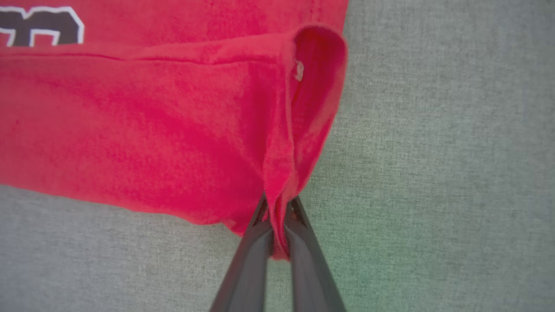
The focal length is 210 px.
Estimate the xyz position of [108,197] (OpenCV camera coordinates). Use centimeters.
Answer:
(-8.6, 2.2, 10.8)

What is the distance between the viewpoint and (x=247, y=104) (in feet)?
0.324

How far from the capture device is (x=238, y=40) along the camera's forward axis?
10.0cm

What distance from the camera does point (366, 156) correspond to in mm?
105

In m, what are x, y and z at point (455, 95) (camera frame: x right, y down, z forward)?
(0.089, -0.030, 0.104)

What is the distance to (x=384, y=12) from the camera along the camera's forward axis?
0.354 ft

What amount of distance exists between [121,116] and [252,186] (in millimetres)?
74

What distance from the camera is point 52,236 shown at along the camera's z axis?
0.115 m

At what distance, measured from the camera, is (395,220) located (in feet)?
0.341

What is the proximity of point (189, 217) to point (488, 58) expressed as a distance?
6.77 inches

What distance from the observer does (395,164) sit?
10.4 cm

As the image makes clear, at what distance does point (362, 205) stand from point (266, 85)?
7.3 centimetres

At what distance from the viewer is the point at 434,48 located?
106mm

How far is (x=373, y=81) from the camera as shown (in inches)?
4.18

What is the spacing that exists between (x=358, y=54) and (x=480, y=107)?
66 mm

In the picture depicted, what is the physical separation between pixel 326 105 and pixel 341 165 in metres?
0.031

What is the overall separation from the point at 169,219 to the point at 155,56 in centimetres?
8.2

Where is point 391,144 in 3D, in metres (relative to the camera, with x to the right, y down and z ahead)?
(0.056, -0.005, 0.105)
